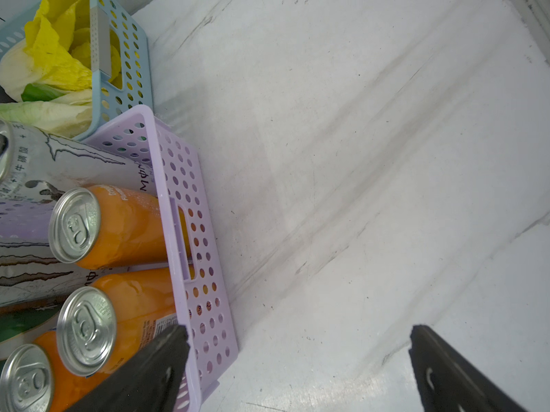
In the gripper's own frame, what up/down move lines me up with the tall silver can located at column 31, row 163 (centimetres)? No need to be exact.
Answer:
Go 4 cm up.
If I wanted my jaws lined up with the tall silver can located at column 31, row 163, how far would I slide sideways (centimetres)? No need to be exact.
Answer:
It's 20 cm left.
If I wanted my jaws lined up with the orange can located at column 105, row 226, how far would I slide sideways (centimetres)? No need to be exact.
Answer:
It's 15 cm left.
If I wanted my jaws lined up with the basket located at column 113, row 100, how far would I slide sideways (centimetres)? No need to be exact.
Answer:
It's 21 cm left.
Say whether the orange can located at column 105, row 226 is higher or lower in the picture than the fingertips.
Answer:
In the picture, the orange can located at column 105, row 226 appears higher than the fingertips.
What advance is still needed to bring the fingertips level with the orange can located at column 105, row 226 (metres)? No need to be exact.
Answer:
0.08 m more.
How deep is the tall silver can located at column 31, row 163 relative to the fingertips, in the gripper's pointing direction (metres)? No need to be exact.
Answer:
Still 0.10 m.
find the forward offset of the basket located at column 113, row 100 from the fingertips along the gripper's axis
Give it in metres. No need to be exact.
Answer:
Still 0.21 m.
